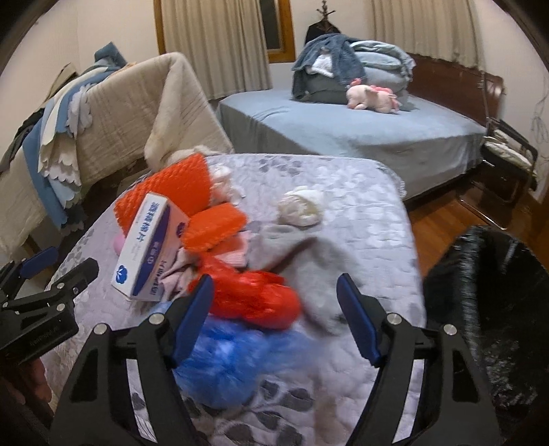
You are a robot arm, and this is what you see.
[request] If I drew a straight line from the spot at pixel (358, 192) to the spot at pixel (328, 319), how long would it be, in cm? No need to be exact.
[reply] about 22 centimeters
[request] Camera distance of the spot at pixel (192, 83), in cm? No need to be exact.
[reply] about 44 centimeters
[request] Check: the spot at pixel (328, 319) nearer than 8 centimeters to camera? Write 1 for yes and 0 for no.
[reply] 0
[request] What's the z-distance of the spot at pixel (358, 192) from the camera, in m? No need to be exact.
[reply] about 0.31 meters
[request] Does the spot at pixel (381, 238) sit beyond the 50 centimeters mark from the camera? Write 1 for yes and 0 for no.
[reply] 0
